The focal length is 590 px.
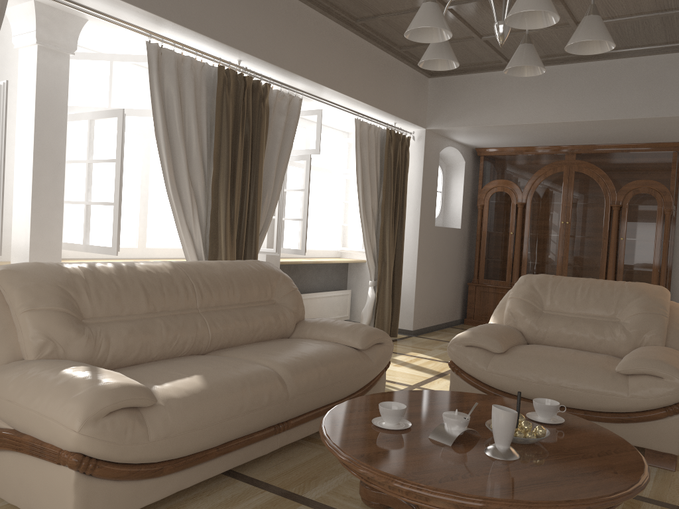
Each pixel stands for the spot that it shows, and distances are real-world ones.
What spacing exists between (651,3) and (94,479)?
182 inches

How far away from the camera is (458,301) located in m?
7.64

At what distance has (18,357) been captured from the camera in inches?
90.7

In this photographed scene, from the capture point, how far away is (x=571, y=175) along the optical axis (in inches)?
276

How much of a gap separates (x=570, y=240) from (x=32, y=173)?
19.0 feet

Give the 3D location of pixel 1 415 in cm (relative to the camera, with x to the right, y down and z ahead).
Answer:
(-120, 57, 208)

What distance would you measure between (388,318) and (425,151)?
191 cm

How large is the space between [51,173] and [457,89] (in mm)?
4266

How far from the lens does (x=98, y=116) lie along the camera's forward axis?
3768 millimetres

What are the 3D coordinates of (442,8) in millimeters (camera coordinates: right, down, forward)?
(798, -1901, 4551)

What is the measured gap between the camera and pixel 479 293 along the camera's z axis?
24.9 ft

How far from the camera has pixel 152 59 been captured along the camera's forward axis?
362cm

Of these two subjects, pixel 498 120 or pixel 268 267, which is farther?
pixel 498 120

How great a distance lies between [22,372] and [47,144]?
1833 mm

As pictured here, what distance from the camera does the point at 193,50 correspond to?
12.4ft

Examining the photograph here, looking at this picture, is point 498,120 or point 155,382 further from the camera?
point 498,120

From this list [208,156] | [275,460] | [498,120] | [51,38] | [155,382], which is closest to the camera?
[155,382]

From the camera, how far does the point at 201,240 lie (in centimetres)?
403

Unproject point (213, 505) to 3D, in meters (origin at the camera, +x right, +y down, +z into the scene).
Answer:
(-0.50, 0.99, 2.32)

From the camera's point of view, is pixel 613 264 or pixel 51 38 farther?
pixel 613 264

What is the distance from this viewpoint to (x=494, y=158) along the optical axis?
24.7 ft

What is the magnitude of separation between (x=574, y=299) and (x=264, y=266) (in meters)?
2.01

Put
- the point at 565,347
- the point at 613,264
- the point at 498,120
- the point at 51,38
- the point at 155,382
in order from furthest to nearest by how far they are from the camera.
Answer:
the point at 613,264 → the point at 498,120 → the point at 565,347 → the point at 51,38 → the point at 155,382
